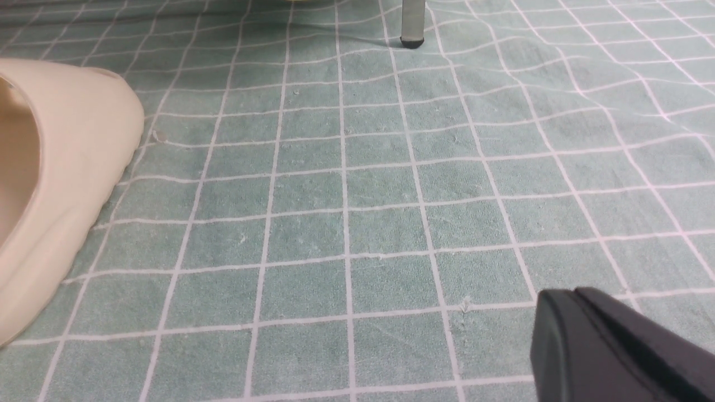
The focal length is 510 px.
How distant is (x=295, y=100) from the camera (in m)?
0.41

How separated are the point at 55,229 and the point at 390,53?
0.972ft

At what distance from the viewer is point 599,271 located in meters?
0.27

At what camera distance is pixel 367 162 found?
34.7 cm

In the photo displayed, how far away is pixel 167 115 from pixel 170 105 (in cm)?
1.4

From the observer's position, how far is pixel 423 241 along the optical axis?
0.962 ft

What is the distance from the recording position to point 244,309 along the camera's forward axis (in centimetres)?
26.5

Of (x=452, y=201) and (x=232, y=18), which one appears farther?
(x=232, y=18)

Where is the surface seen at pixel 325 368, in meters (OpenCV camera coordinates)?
(-0.020, 0.075, 0.239)

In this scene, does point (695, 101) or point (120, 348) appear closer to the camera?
point (120, 348)

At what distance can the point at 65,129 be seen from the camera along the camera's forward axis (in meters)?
0.30

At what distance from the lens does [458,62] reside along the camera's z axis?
1.454ft

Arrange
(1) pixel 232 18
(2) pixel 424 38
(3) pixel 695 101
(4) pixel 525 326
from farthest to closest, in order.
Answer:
(1) pixel 232 18 > (2) pixel 424 38 > (3) pixel 695 101 > (4) pixel 525 326

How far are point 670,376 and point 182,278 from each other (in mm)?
252

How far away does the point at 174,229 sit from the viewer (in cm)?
30.9

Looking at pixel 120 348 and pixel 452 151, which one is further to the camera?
pixel 452 151

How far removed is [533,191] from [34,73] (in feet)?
1.04

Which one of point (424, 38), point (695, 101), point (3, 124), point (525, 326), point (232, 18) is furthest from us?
point (232, 18)

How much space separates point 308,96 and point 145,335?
23.0 cm

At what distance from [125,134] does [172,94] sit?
82mm

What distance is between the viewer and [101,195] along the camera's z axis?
1.039 ft

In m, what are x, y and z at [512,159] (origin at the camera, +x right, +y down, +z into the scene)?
(0.097, -0.034, 0.341)

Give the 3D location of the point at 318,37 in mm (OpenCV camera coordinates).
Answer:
(-48, -167, 489)
